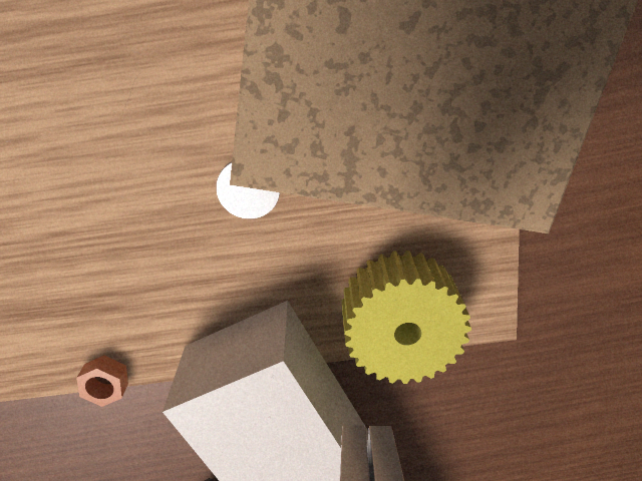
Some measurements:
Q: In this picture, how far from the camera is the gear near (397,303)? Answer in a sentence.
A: It's about 18.0 centimeters away.
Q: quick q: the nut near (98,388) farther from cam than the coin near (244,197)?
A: yep
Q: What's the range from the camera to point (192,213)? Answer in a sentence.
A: Its depth is about 18.7 centimeters.
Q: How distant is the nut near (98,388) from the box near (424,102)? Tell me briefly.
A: Estimated: 16.5 centimeters.
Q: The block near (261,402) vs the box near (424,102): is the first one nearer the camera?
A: nope
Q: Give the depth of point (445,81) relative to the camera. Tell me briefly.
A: Somewhere near 13.8 centimeters.
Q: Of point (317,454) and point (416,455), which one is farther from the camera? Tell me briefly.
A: Probably point (416,455).
